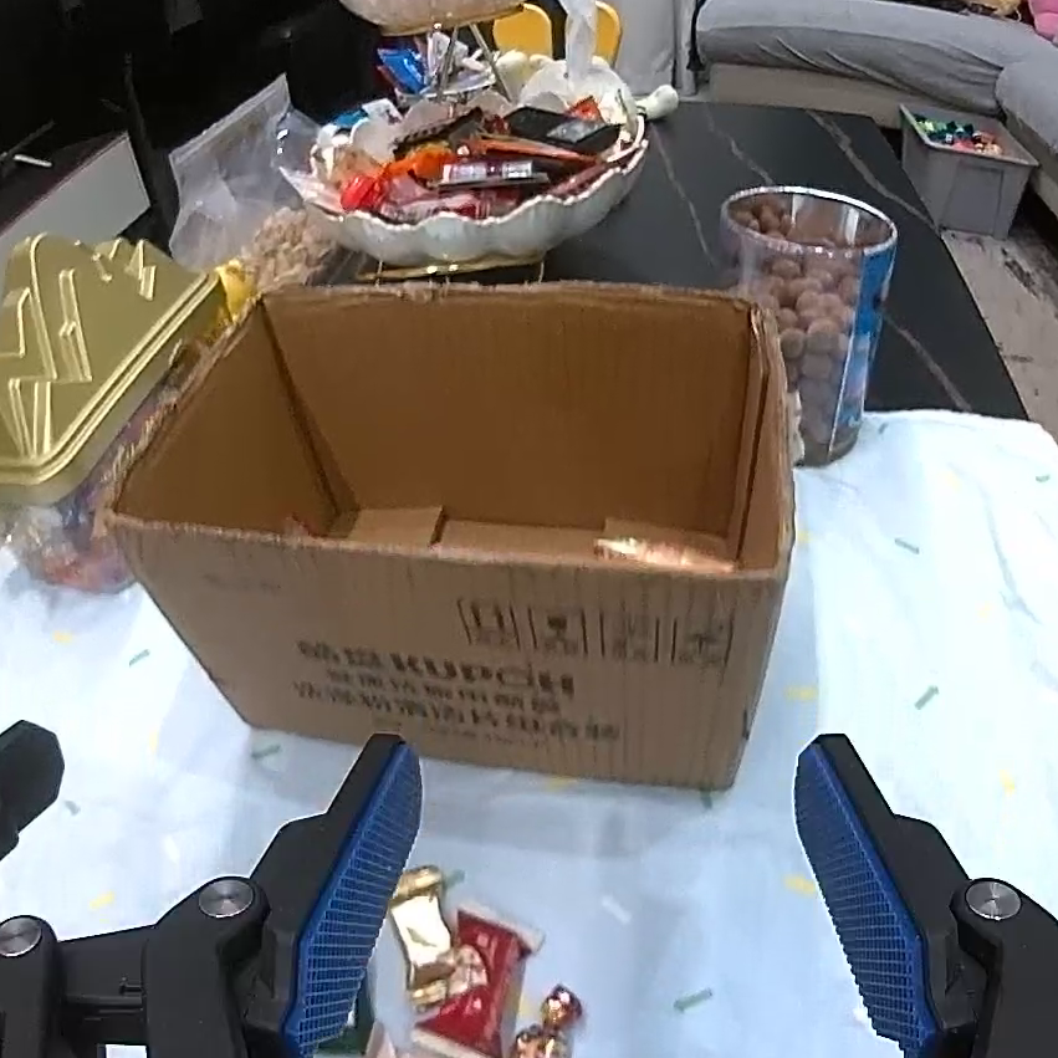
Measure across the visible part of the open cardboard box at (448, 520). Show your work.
Actual span ≈ 20.1 cm
Edges: (428, 756), (469, 289)
Span in pixels = √((469 - 428)² + (756 - 289)²) = 469 px
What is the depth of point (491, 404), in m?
0.354
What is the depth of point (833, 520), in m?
0.417
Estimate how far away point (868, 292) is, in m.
0.369
